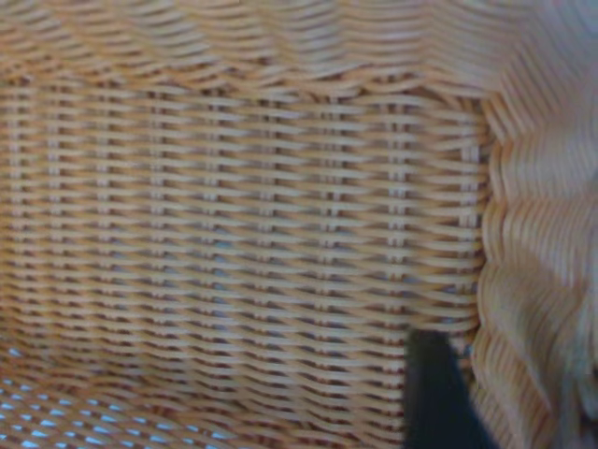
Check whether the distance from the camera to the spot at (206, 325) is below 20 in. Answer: Yes
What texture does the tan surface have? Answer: It has a woven texture, with thin strands passing over and under upright ribs.
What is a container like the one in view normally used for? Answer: Holding or carrying things
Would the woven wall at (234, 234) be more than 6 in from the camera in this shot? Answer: Yes
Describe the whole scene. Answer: The camera looks closely into a tan wicker basket that fills nearly all of the view. Its woven bottom and sides are visible, with light showing through gaps at the lower left. A blurry dark shape, probably part of the gripper, comes in from the bottom edge toward the right, and no items can be seen lying in the basket.
